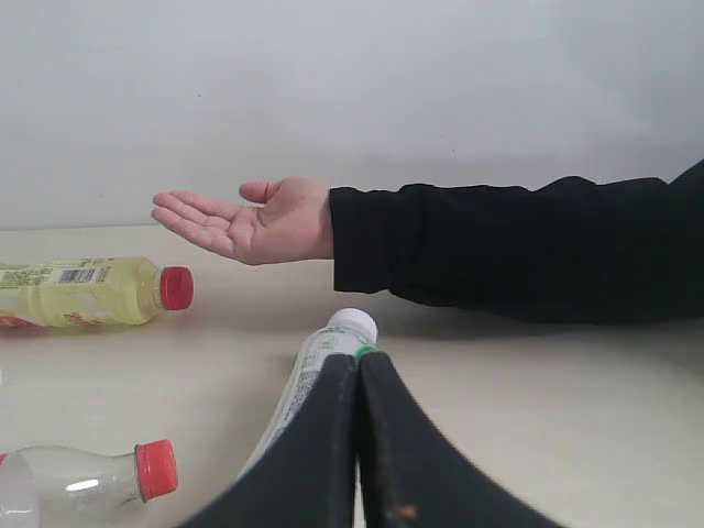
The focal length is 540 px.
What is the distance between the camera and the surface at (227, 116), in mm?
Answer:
651mm
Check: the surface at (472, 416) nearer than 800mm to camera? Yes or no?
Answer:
Yes
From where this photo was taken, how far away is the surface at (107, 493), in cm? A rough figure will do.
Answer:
29cm
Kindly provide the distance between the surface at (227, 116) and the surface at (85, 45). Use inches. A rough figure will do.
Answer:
7in
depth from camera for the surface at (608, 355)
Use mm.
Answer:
438mm
